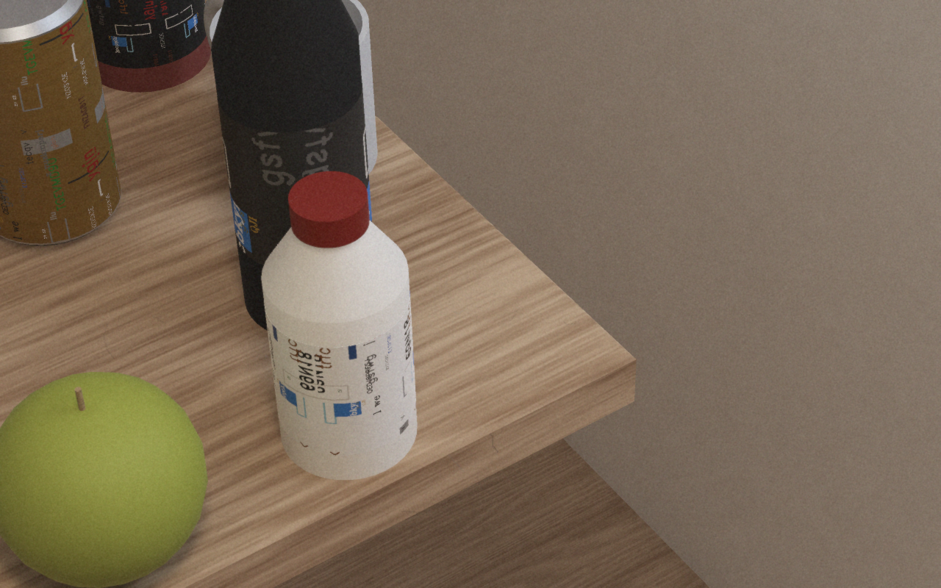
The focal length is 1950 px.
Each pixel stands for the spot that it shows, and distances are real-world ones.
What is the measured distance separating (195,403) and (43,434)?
0.400 ft

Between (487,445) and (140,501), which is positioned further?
(487,445)

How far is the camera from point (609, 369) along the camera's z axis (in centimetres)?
84.6

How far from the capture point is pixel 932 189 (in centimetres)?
112.5

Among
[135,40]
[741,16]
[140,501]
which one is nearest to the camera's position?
[140,501]

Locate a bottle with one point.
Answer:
[340, 334]

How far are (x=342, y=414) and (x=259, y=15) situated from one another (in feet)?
0.524

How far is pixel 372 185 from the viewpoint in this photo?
94.1 cm

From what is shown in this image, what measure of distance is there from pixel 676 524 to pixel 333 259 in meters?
0.885

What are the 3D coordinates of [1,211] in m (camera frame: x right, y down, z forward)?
(-0.216, -0.038, 0.899)

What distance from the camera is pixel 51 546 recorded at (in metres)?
0.718

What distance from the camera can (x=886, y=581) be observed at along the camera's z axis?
4.386ft

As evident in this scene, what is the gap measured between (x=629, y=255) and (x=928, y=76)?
1.334 feet

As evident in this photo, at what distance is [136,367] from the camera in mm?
852

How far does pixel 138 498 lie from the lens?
28.21 inches

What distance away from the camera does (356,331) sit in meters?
0.746

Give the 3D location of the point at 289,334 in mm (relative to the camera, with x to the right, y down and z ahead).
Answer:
(-70, 16, 753)

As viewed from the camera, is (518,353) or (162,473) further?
(518,353)
